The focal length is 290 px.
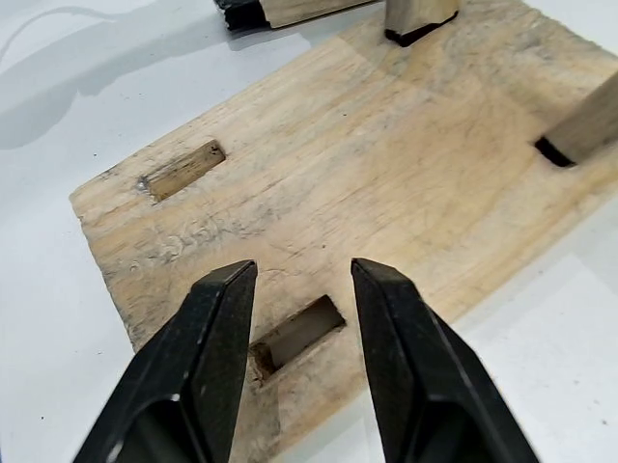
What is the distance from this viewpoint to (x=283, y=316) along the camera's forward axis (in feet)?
0.373

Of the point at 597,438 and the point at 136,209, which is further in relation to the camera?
the point at 136,209

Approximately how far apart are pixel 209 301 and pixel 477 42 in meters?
0.186

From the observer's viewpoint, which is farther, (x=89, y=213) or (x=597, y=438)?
(x=89, y=213)

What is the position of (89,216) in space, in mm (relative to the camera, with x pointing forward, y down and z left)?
(145, -17, 107)

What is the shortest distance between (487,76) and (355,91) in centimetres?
6.4

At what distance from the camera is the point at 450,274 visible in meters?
0.113

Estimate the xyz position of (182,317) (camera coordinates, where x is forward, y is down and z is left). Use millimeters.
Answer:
(65, 15, 27)

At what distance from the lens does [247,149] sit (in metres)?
0.149

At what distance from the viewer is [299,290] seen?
11.7 cm

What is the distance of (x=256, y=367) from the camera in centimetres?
10.8

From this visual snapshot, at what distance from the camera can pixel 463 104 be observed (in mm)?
141

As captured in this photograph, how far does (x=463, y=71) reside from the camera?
0.488 feet

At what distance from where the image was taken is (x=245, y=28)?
0.697ft

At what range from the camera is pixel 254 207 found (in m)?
0.135

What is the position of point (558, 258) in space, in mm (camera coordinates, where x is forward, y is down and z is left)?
(126, 4, -108)

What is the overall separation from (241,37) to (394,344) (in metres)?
0.240

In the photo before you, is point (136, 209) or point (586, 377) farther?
point (136, 209)

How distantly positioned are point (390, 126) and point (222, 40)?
156mm

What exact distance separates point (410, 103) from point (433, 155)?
0.034m
